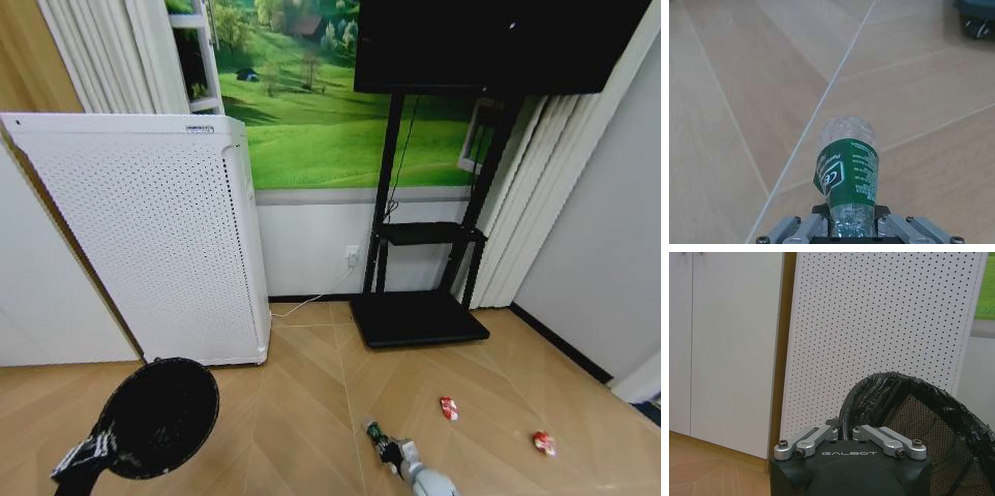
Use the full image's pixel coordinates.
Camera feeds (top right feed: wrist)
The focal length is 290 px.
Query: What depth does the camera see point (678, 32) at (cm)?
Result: 49.1 cm
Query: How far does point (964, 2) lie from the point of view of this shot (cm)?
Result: 45.2 cm
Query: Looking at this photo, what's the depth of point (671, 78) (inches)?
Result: 15.8 in
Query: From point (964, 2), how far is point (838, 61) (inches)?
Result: 8.4 in
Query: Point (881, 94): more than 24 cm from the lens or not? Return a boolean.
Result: true
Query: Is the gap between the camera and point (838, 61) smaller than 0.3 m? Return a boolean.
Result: false
